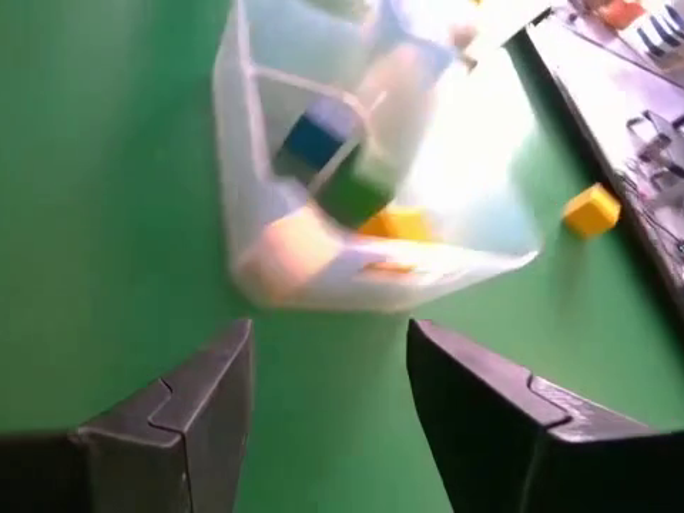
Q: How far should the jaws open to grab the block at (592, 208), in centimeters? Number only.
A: 4.5
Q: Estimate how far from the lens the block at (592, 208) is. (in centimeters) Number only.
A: 40.1
